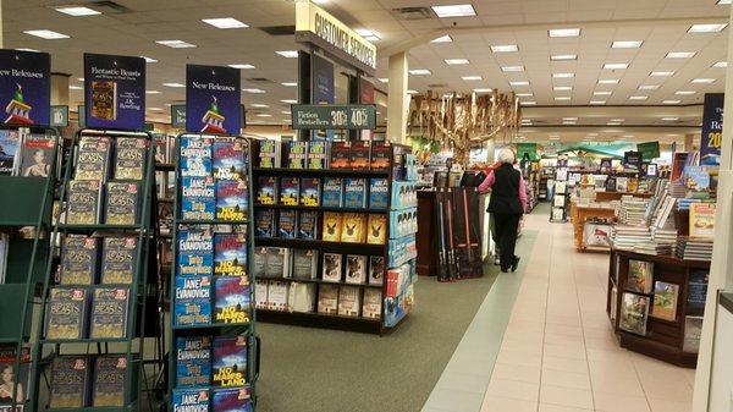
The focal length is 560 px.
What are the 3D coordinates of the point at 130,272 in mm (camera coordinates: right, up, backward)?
(-1288, -359, -3064)

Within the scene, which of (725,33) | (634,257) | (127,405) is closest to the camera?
(127,405)

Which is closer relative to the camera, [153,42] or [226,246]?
[226,246]

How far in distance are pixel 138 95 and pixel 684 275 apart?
423 centimetres

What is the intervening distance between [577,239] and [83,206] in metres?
9.95

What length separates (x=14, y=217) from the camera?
2996 millimetres

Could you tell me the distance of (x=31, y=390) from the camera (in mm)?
2900

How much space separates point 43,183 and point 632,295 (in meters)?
4.53

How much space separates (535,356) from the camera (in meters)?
4.65

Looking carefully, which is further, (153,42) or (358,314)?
(153,42)

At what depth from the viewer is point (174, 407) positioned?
315 centimetres

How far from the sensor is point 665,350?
4.58m

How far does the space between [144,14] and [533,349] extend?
319 inches

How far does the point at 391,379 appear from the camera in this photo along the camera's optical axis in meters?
4.03

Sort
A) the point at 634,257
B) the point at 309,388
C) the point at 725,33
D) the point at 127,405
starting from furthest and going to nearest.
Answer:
the point at 725,33 > the point at 634,257 > the point at 309,388 > the point at 127,405

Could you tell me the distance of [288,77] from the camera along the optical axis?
1574cm

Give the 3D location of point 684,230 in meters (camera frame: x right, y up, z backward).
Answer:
(2.77, -0.21, -4.90)

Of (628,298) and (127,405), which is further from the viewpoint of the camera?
(628,298)

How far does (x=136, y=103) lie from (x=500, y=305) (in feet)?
14.7

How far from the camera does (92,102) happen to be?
3305mm

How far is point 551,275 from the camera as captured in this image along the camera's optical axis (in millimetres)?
8188

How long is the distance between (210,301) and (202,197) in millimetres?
607

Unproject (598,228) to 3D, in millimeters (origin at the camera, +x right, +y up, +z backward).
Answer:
(4399, -418, -10688)
